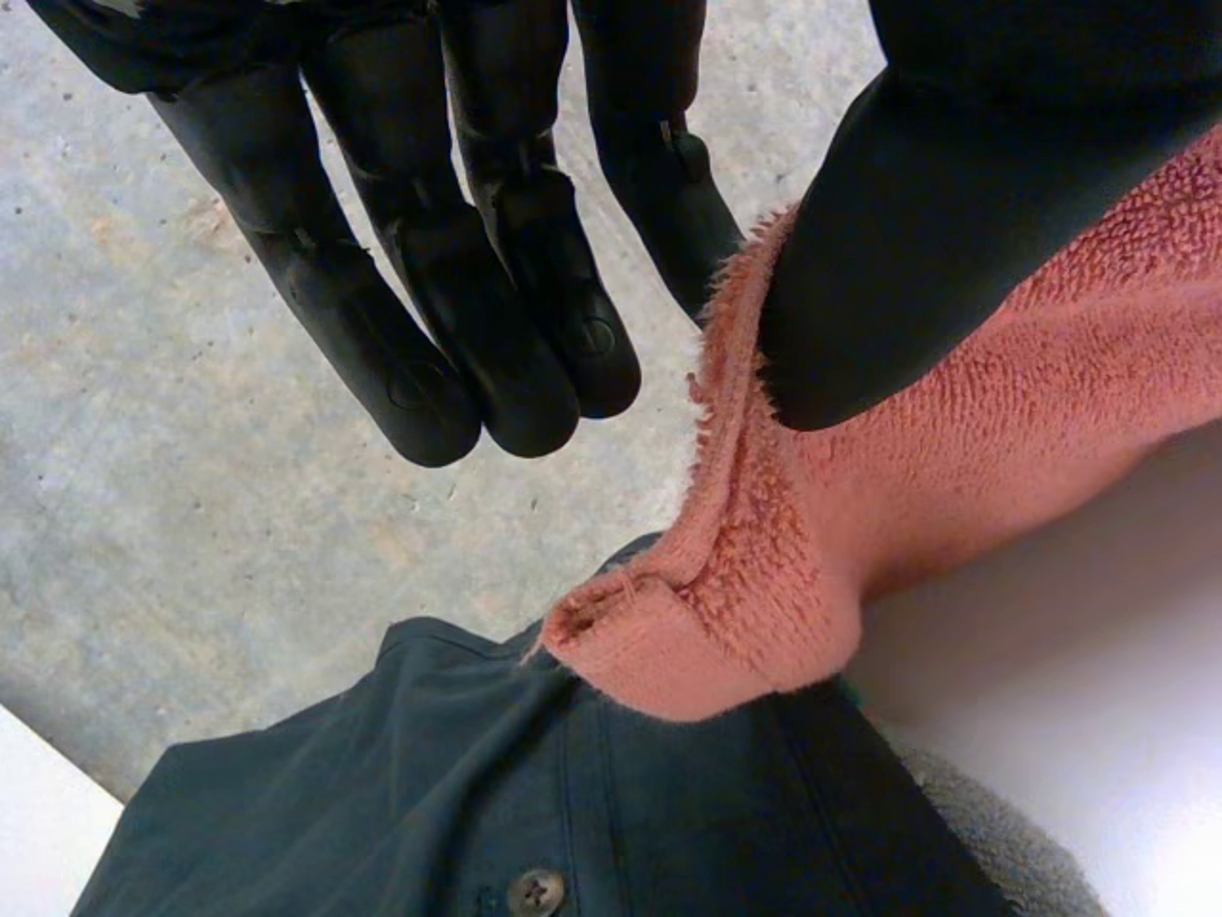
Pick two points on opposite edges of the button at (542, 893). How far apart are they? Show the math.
Actual span ≈ 1.5 cm
Edge pixels: (508, 893), (564, 893)
Span in pixels = 564 − 508 = 56 px
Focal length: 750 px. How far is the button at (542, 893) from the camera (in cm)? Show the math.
Distance from the camera = focal length × actual span / span in pixels = 750 × 1.5 / 56 = 20.1 cm
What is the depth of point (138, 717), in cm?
54.4
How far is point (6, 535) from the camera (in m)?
0.509
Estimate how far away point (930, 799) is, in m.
0.210
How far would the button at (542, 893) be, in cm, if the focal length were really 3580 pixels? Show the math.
Distance from the camera = focal length × actual span / span in pixels = 3580 × 1.5 / 56 = 95.9 cm
